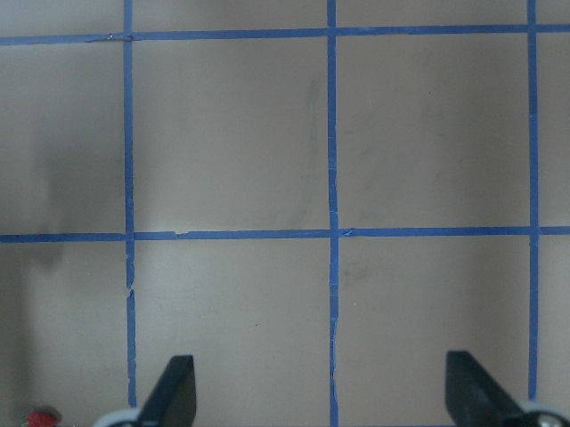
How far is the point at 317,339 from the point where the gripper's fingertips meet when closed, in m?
0.343

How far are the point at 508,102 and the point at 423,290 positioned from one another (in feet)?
0.789

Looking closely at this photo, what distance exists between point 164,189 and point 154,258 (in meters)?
0.082

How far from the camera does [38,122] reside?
489 mm

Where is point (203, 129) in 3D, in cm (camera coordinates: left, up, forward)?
(9.7, 10.1, 48.7)

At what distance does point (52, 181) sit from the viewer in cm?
49.0

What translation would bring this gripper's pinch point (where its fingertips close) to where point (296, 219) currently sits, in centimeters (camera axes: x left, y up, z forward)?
(0.1, 5.3, 32.8)

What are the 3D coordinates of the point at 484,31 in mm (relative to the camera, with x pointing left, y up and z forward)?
(-230, 214, 479)

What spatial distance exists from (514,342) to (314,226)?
0.273 metres

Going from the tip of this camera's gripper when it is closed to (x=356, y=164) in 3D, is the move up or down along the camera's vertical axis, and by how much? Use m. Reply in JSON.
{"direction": "up", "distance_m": 0.118}

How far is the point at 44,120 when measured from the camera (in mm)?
489

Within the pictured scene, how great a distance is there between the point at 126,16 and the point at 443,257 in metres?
0.468

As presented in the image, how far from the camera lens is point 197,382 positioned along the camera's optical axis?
1.620 feet

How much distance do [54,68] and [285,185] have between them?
306 millimetres

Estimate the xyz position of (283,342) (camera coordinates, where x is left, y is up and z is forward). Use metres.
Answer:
(0.003, -0.152, 0.492)

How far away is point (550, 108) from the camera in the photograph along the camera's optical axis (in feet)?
1.573

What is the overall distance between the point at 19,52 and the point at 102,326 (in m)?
0.340

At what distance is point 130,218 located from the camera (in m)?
0.490

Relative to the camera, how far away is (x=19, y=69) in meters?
0.488

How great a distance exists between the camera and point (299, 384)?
492 mm

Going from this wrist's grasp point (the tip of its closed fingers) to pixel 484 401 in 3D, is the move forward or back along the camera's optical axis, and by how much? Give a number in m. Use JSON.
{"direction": "back", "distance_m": 0.044}

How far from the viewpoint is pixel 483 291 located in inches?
19.16
